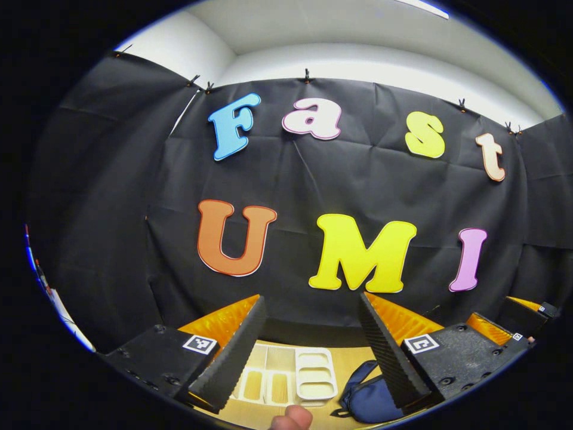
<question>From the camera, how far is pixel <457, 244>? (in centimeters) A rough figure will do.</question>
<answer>44cm</answer>
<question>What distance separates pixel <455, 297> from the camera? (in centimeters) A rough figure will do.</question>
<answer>43cm</answer>
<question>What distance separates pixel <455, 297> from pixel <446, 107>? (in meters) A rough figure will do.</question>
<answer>0.88m</answer>
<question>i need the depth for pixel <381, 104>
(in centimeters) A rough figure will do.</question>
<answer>54cm</answer>
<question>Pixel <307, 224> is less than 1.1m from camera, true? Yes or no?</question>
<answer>yes</answer>
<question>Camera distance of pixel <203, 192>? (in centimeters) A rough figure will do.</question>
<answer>67cm</answer>
